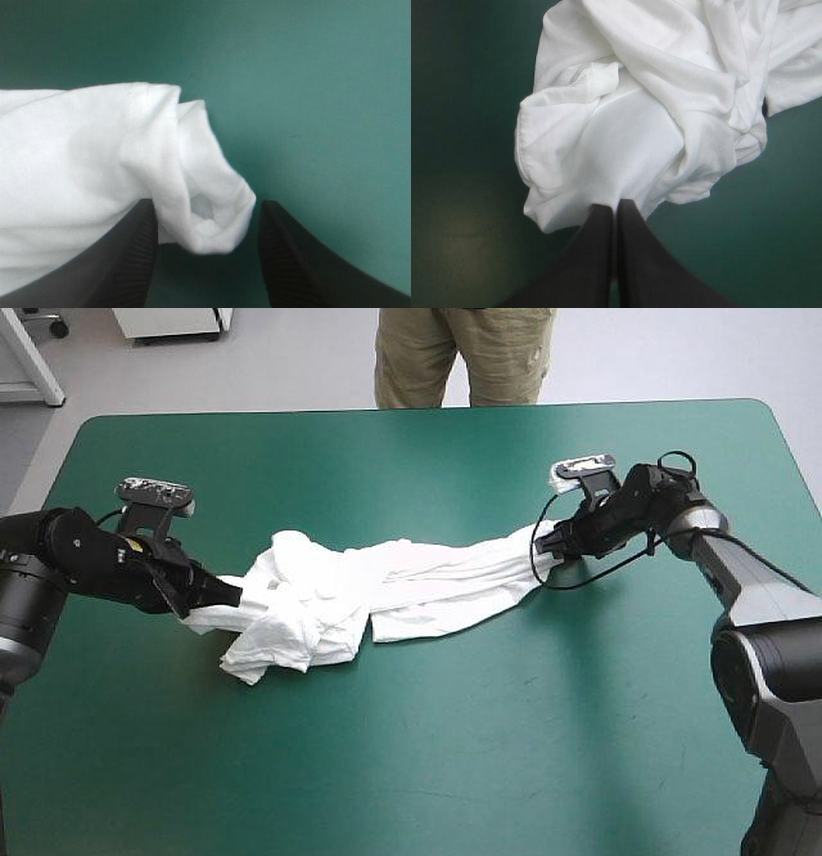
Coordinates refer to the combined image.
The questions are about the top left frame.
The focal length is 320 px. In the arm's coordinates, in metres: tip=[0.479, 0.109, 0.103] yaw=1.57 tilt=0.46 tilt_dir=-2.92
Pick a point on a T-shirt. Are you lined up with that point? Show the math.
T-shirt: at (205, 212)
Where the gripper would land: (209, 220)
Gap right in the picture ≈ -0.002 m
Gap up in the picture ≈ 0.002 m
Picture right, in the arm's axes = (cos(yaw), sin(yaw)) = (cos(1.57), sin(1.57)) = (0.001, 1.000)
Picture up, in the arm's axes = (-sin(yaw), cos(yaw)) = (-1.000, 0.001)
Move = gap right * picture right + gap up * picture up = -0.002 * (0.001, 1.000) + 0.002 * (-1.000, 0.001) = (-0.002, -0.002) m
Target = tip + move = (0.479, 0.109) + (-0.002, -0.002) = (0.477, 0.107) m
Length of the move = sqrt((-0.002)^2 + (-0.002)^2) = 0.003 m
Lined up (within 0.02 m)? 0.003 < 0.02, so yes
